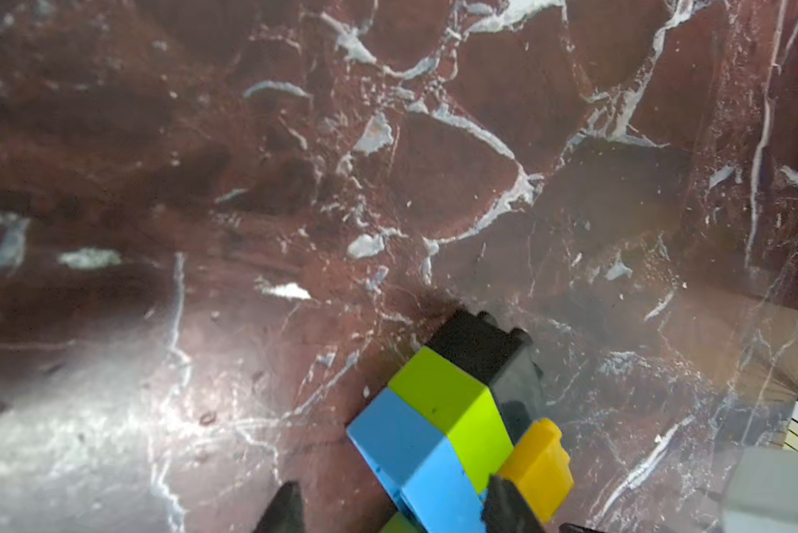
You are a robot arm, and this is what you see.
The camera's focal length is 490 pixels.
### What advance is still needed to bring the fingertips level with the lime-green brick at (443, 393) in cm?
Roughly 5.5cm.

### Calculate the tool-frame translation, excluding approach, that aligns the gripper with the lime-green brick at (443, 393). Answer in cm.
Right: 1.6cm and down: 2.9cm.

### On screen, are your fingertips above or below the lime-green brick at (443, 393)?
Below.

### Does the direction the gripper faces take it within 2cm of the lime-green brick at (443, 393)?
No.

